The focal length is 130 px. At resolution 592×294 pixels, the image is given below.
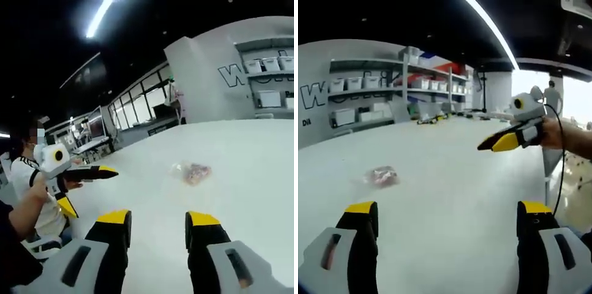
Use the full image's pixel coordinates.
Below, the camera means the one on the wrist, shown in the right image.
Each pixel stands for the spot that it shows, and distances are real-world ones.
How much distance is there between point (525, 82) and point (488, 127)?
4.564 meters

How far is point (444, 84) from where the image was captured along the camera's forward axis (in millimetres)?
3159

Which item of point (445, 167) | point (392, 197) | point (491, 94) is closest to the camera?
point (392, 197)

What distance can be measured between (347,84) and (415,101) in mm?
1813

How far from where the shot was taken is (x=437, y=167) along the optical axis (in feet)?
1.222

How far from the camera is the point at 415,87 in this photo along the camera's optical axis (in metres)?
2.691

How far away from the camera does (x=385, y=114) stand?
2320mm

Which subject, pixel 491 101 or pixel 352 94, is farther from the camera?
pixel 491 101

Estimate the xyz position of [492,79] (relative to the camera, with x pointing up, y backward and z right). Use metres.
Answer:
(2.798, -4.565, 1.943)

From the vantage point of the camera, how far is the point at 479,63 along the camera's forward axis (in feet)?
14.333

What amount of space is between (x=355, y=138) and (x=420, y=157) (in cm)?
60.5

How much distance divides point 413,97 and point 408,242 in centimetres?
330.3

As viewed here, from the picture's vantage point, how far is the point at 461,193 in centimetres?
26.1

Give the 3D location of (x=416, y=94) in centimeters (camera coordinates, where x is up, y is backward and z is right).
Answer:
(135.4, -306.9, -73.3)

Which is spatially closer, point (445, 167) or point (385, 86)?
point (445, 167)

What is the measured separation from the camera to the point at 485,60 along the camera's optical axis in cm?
413.6

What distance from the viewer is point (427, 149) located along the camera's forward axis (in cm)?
52.3
